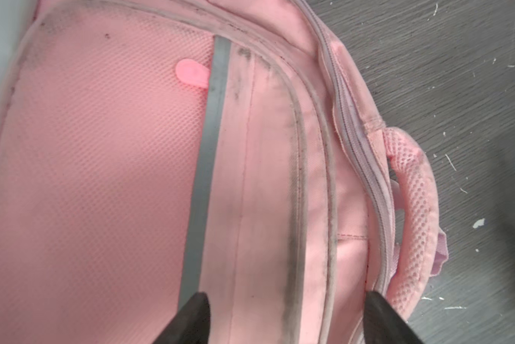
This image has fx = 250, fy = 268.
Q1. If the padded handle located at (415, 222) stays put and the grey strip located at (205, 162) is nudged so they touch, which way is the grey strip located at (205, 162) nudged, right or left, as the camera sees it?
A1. right

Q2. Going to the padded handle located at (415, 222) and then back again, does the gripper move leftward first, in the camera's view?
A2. no

